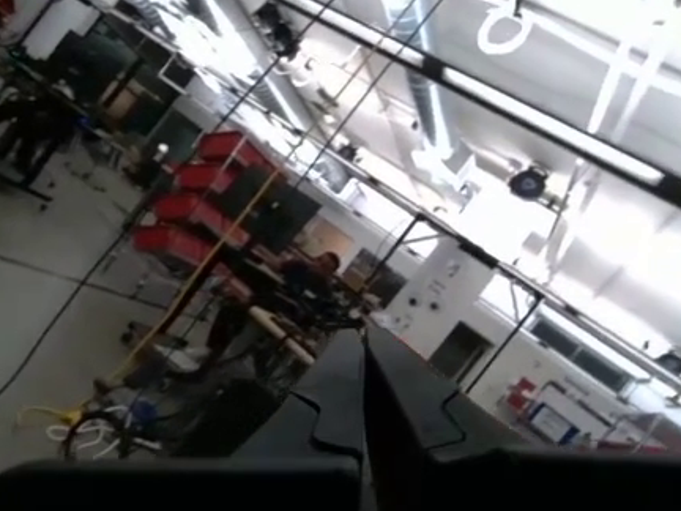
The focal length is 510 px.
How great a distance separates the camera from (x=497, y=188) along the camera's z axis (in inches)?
165.64

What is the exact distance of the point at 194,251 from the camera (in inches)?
150.19

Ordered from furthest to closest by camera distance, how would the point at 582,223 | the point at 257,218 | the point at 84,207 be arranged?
the point at 84,207 > the point at 582,223 > the point at 257,218

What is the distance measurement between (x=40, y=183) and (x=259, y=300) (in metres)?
2.58

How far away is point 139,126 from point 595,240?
3.70m

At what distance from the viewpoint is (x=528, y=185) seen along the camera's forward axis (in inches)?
148.32

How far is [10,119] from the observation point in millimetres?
3952

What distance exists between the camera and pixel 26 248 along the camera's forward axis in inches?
131.13

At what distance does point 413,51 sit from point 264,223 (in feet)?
4.24

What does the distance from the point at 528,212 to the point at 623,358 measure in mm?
1271

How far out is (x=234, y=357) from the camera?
2.87 m

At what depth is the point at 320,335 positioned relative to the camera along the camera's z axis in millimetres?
2916

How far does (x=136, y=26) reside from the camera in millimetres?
4302

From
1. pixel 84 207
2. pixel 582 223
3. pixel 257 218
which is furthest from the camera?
pixel 84 207

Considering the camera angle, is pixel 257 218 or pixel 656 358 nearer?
pixel 257 218

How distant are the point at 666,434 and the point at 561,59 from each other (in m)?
2.74

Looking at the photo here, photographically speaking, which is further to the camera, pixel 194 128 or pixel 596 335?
pixel 194 128

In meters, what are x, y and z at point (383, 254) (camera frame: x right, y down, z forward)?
(0.336, -0.005, 4.127)

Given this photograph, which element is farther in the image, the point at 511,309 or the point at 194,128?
the point at 194,128

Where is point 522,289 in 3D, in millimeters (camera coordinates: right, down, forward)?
(1371, 259, 3996)

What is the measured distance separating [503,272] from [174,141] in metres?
2.92

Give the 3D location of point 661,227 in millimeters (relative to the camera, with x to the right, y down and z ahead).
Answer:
(1966, -168, 3296)

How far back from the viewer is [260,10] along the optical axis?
13.370 feet
